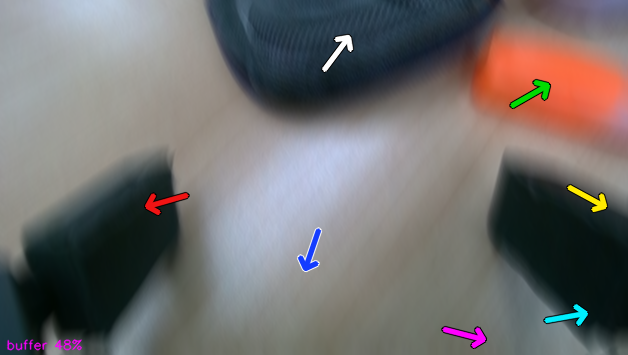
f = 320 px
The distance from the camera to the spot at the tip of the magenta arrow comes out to 86 millimeters.
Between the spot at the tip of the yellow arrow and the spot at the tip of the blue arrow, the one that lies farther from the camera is the spot at the tip of the blue arrow.
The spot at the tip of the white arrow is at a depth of 102 millimeters.
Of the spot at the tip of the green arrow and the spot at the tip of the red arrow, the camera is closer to the spot at the tip of the red arrow.
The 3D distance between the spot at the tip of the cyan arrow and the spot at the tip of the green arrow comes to 72 millimeters.
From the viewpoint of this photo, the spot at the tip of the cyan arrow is 62 millimeters away.
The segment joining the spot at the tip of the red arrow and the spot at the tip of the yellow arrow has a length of 94 millimeters.
